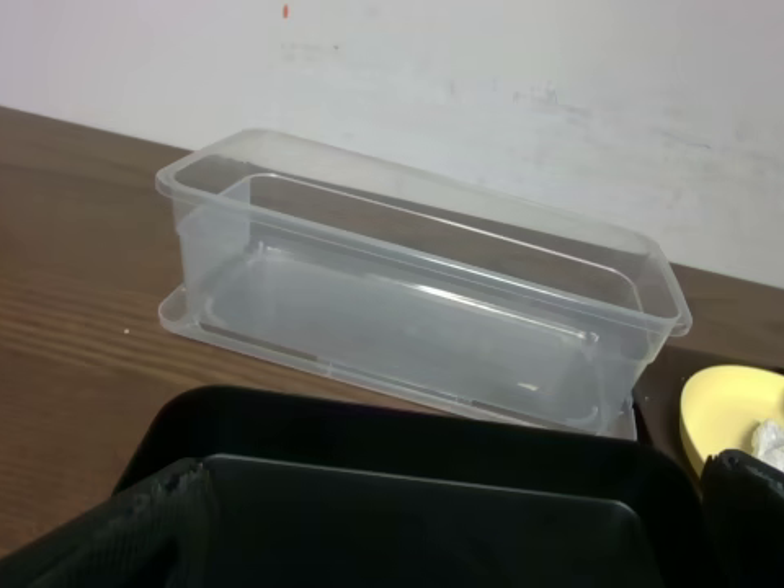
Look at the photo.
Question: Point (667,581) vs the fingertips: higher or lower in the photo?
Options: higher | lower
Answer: lower

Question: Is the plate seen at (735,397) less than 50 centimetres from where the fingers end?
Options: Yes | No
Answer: Yes

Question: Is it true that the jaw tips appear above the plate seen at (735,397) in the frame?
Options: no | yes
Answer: no

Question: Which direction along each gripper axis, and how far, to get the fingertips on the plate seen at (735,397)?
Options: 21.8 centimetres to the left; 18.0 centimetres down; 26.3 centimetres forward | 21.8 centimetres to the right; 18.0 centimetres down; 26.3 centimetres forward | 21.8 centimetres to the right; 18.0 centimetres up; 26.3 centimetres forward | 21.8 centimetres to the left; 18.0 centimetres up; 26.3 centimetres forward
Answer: 21.8 centimetres to the right; 18.0 centimetres down; 26.3 centimetres forward

